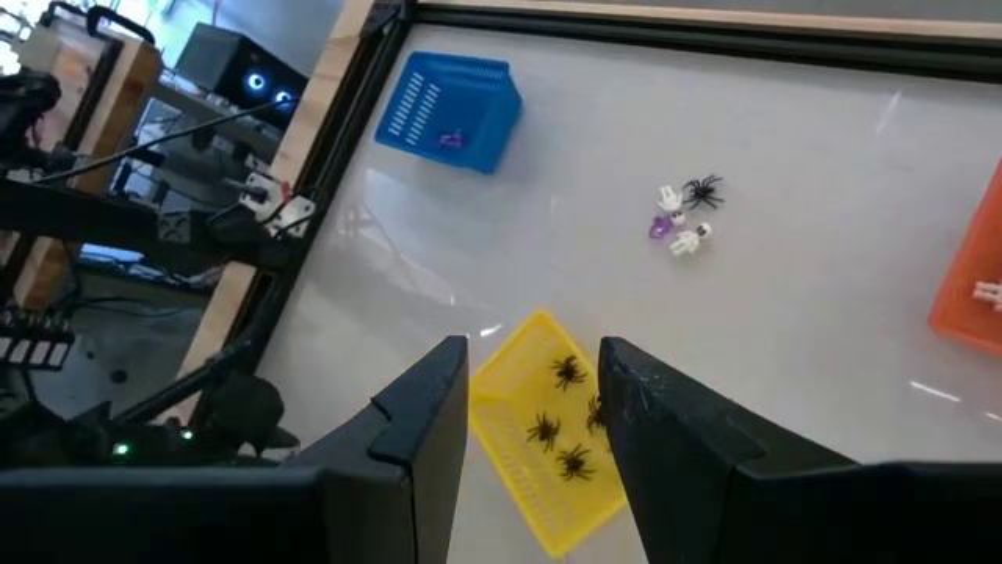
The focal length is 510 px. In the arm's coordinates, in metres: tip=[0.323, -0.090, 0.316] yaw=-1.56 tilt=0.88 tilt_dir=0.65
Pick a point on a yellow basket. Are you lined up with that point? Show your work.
Yellow basket: at (569, 506)
Going straight down, the gripper lands at: (775, 417)
Offset right in the picture ≈ -0.159 m
Offset up in the picture ≈ -0.066 m
Picture right, in the arm's axes = (cos(yaw), sin(yaw)) = (cos(-1.56), sin(-1.56)) = (0.011, -1.000)
Picture up, in the arm's axes = (-sin(yaw), cos(yaw)) = (1.000, 0.011)
Move = offset right · picture right + offset up · picture up = -0.159 · (0.011, -1.000) + (-0.066) · (1.000, 0.011) = (-0.068, 0.158) m
New position = tip + move = (0.323, -0.090) + (-0.068, 0.158) = (0.255, 0.068) m
Distance to move = √((-0.068)² + 0.158²) = 0.172 m
Lined up (within 0.02 m)? 0.172 ≥ 0.02, so no
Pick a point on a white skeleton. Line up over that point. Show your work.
White skeleton: at (686, 242)
Going straight down, the gripper lands at: (775, 417)
Offset right in the picture ≈ -0.043 m
Offset up in the picture ≈ 0.136 m
Picture right, in the arm's axes = (cos(yaw), sin(yaw)) = (cos(-1.56), sin(-1.56)) = (0.011, -1.000)
Picture up, in the arm's axes = (-sin(yaw), cos(yaw)) = (1.000, 0.011)
Move = offset right · picture right + offset up · picture up = -0.043 · (0.011, -1.000) + 0.136 · (1.000, 0.011) = (0.136, 0.044) m
New position = tip + move = (0.323, -0.090) + (0.136, 0.044) = (0.459, -0.046) m
Distance to move = √(0.136² + 0.044²) = 0.143 m
Already lined up (within 0.02 m)? 0.143 ≥ 0.02, so no
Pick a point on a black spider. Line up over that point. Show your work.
Black spider: at (544, 431)
Going straight down, the gripper lands at: (775, 417)
Offset right in the picture ≈ -0.181 m
Offset up in the picture ≈ -0.007 m
Picture right, in the arm's axes = (cos(yaw), sin(yaw)) = (cos(-1.56), sin(-1.56)) = (0.011, -1.000)
Picture up, in the arm's axes = (-sin(yaw), cos(yaw)) = (1.000, 0.011)
Move = offset right · picture right + offset up · picture up = -0.181 · (0.011, -1.000) + (-0.007) · (1.000, 0.011) = (-0.009, 0.181) m
New position = tip + move = (0.323, -0.090) + (-0.009, 0.181) = (0.314, 0.091) m
Distance to move = √((-0.009)² + 0.181²) = 0.181 m
Already lined up (within 0.02 m)? 0.181 ≥ 0.02, so no
